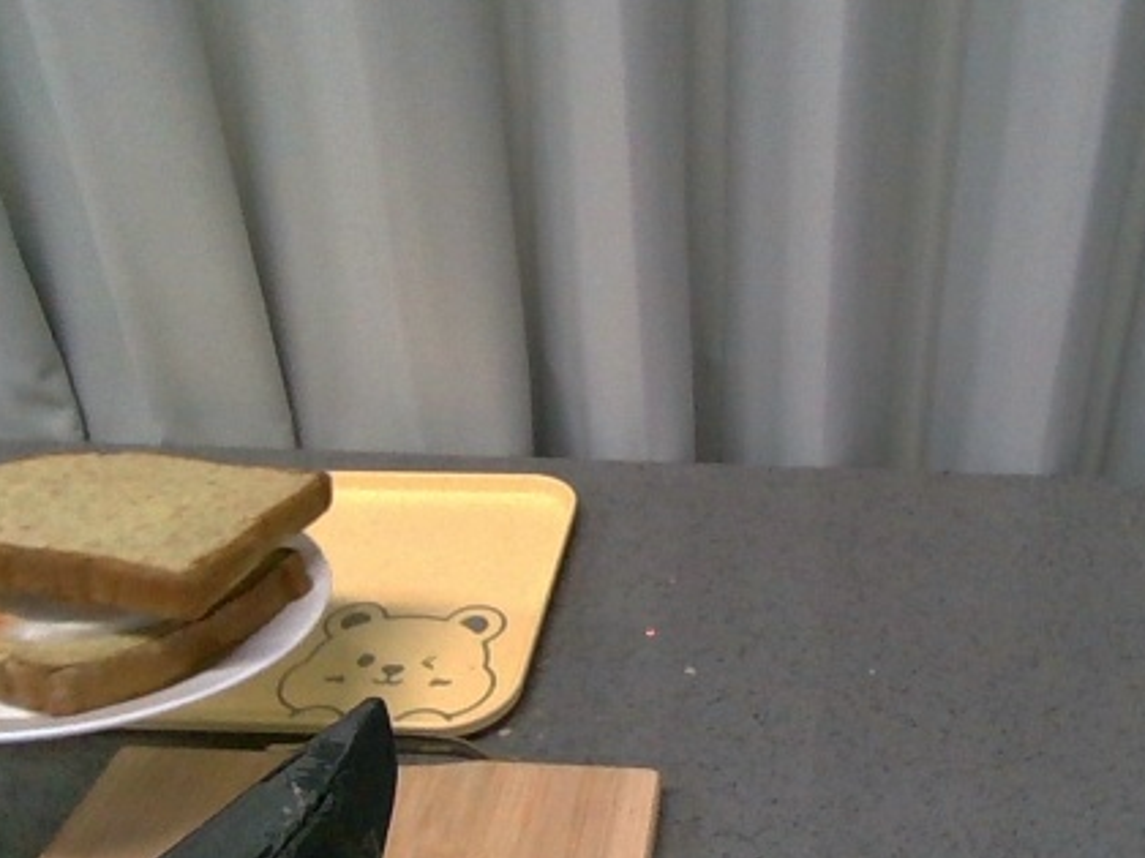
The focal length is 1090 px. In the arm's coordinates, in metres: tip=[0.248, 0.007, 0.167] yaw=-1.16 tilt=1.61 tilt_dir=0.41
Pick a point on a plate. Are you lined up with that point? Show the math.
Plate: at (268, 630)
Where the gripper would land, going straight down: below the picture
Error right in the picture ≈ -0.202 m
Error up in the picture ≈ 0.283 m
Picture right, in the arm's axes = (cos(yaw), sin(yaw)) = (cos(-1.16), sin(-1.16)) = (0.399, -0.917)
Picture up, in the arm's axes = (-sin(yaw), cos(yaw)) = (0.917, 0.399)
Move = error right × picture right + error up × picture up = -0.202 × (0.399, -0.917) + 0.283 × (0.917, 0.399) = (0.179, 0.298) m
Goal = tip + move = (0.248, 0.007) + (0.179, 0.298) = (0.427, 0.305) m
Distance to move = √(0.179² + 0.298²) = 0.348 m
Lined up (within 0.02 m)? 0.348 ≥ 0.02, so no
